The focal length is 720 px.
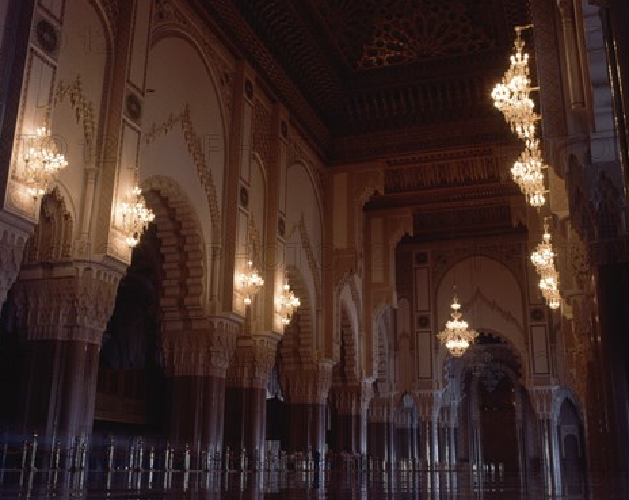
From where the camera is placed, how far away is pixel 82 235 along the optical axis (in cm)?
775

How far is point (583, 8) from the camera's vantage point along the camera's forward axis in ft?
20.6

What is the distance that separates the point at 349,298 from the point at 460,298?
14.5 feet

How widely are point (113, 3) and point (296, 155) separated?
19.8ft

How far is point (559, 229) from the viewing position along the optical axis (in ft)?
32.9

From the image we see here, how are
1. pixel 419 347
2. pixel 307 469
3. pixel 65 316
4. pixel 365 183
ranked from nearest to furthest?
pixel 65 316 < pixel 307 469 < pixel 365 183 < pixel 419 347

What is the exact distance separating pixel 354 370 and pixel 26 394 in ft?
33.7

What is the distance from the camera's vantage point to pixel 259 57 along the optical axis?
39.8 feet

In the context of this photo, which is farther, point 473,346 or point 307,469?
point 473,346

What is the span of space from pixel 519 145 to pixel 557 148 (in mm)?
7661

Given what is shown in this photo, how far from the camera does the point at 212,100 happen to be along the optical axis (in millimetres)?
10867

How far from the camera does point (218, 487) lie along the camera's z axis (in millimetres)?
3702

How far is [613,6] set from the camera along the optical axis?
3635 millimetres

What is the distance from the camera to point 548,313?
61.8 feet

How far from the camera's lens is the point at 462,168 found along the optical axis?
1681 cm

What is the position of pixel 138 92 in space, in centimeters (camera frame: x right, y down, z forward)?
(-211, -189, 869)

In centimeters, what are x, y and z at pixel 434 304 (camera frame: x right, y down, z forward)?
(332, 150, 1984)

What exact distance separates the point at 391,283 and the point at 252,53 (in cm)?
755

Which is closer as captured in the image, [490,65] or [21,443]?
[21,443]

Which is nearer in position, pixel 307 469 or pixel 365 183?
pixel 307 469

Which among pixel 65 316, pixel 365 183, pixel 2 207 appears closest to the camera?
pixel 2 207

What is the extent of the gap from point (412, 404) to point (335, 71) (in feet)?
36.7

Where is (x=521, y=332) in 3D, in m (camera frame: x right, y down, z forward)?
(5.53, 2.21, 19.10)
